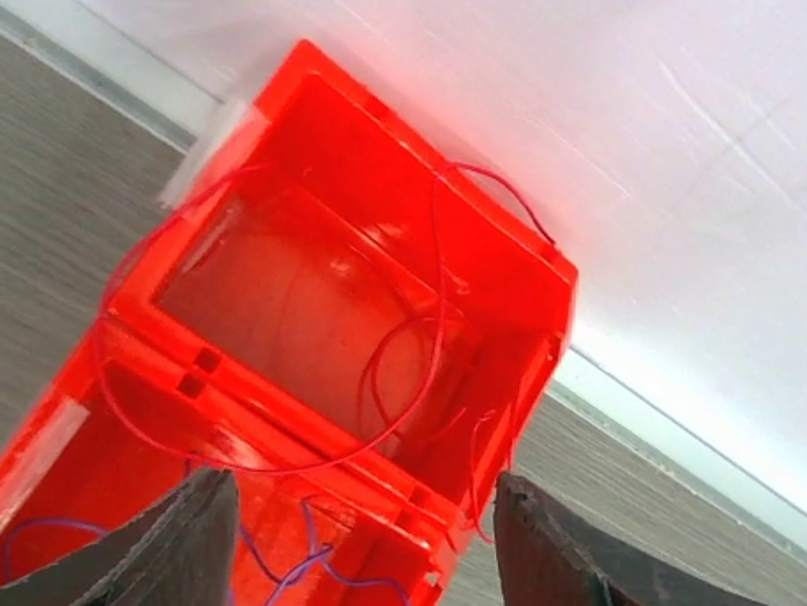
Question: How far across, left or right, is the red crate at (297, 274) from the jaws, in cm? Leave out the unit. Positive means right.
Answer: -3.3

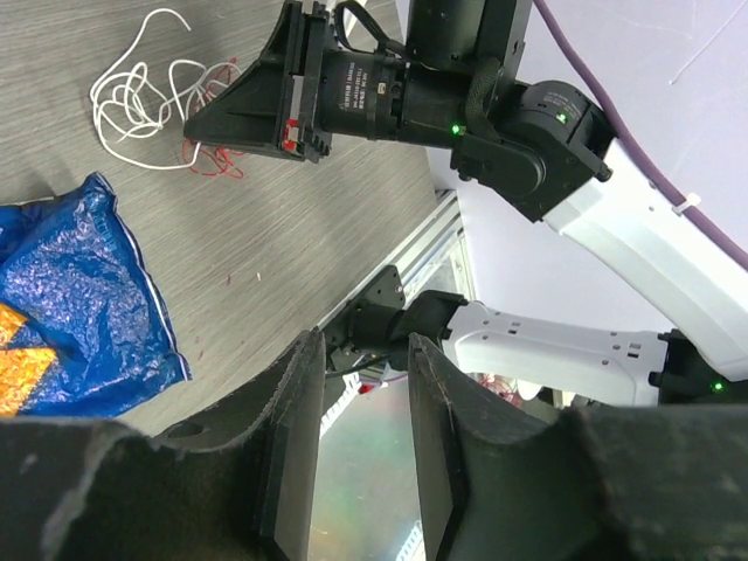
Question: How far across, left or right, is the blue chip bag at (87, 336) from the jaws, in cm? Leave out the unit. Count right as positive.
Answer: -19.1

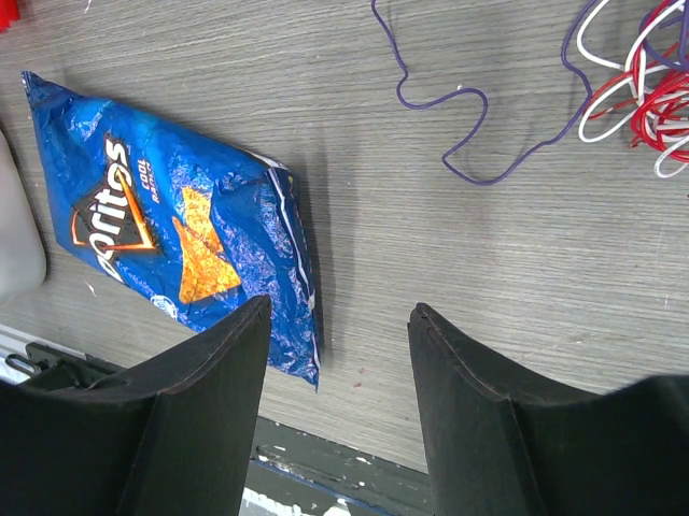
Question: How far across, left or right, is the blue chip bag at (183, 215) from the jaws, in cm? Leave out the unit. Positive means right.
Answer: -12.5

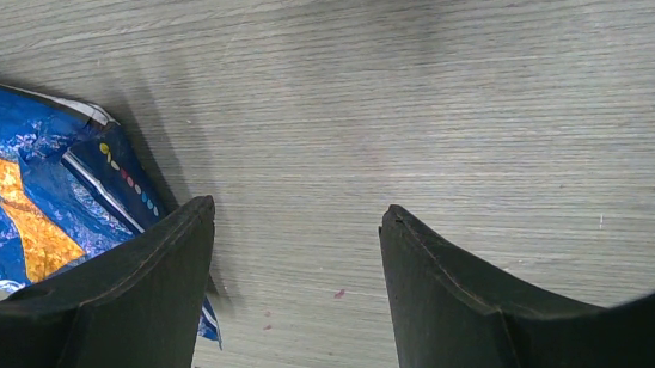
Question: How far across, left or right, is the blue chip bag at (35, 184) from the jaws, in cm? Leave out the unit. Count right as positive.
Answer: -13.6

